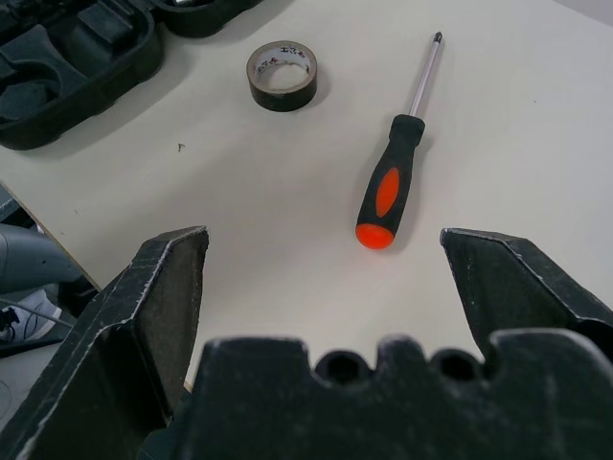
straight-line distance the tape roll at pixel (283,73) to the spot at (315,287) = 16.2cm.
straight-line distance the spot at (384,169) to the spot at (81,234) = 19.3cm.
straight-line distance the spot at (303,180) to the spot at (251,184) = 3.4cm.
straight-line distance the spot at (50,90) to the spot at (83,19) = 6.8cm.
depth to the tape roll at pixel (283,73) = 28.3cm.
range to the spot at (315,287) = 22.4cm.
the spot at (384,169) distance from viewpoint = 22.8cm.
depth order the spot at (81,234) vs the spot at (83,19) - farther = The spot at (83,19).
